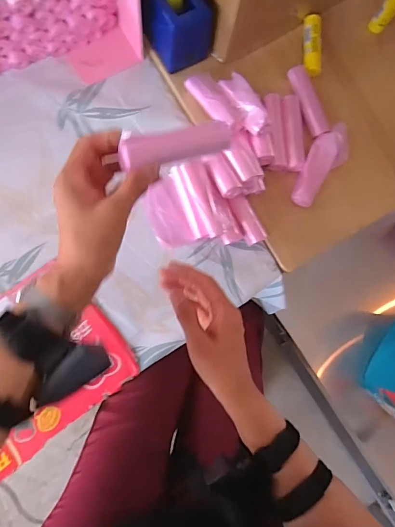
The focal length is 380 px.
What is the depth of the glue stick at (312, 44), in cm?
63.3
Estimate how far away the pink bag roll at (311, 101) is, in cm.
62.4
